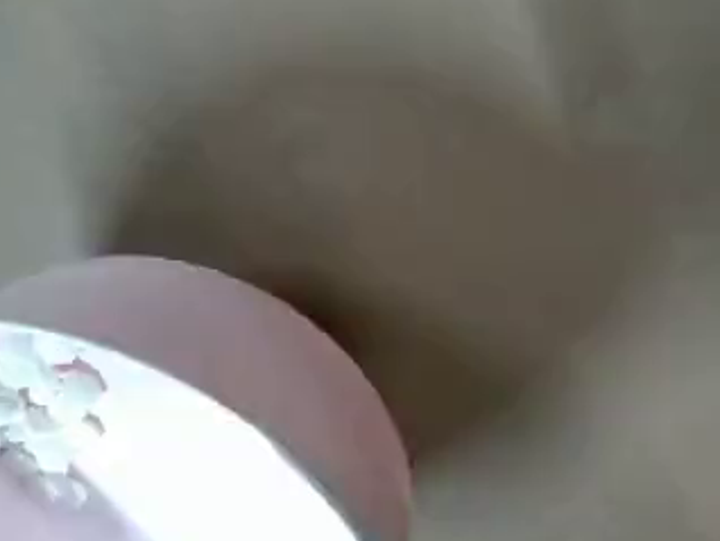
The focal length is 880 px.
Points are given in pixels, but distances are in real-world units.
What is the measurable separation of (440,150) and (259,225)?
0.046 m

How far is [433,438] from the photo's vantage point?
0.683 ft

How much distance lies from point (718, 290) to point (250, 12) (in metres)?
0.108

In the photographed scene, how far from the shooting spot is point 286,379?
13.8cm

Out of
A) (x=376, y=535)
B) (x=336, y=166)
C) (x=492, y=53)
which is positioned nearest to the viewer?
(x=376, y=535)

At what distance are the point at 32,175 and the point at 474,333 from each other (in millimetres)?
107

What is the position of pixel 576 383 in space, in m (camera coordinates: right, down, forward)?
(0.048, 0.025, 0.189)

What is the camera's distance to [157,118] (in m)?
0.193

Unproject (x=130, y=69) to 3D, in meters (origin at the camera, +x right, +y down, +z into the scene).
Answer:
(-0.047, -0.042, 0.189)

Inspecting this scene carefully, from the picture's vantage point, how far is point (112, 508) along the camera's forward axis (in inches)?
8.13

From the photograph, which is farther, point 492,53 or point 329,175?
point 329,175

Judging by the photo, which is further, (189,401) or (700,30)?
(189,401)

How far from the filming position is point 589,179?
16.7 centimetres

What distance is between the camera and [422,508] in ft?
0.719

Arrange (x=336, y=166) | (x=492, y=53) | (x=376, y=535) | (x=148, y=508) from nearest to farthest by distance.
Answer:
(x=376, y=535) < (x=492, y=53) < (x=336, y=166) < (x=148, y=508)

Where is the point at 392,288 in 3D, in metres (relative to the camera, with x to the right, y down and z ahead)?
(0.008, 0.004, 0.193)

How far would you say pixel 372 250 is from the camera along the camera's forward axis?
190mm

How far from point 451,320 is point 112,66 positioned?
0.294 ft

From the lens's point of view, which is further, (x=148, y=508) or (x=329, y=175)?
(x=148, y=508)

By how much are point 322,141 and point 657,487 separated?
108 millimetres

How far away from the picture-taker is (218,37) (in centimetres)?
17.9

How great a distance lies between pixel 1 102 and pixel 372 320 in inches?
3.75

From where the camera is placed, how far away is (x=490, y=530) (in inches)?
8.49
